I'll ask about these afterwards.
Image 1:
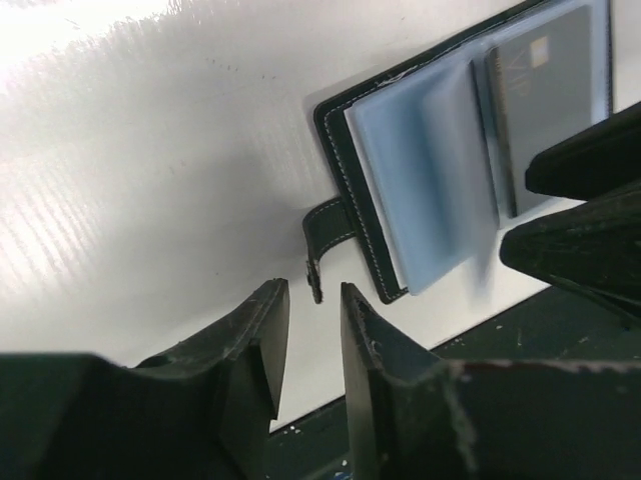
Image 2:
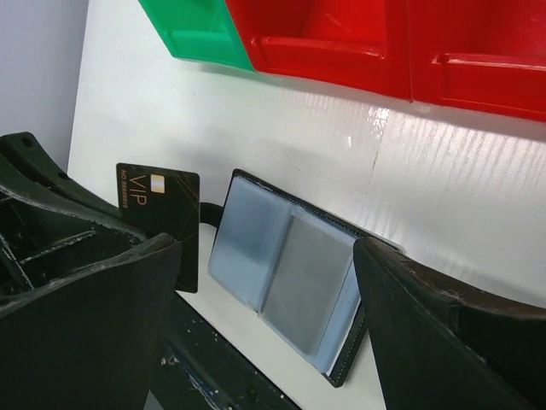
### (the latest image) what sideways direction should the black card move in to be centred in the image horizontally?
right

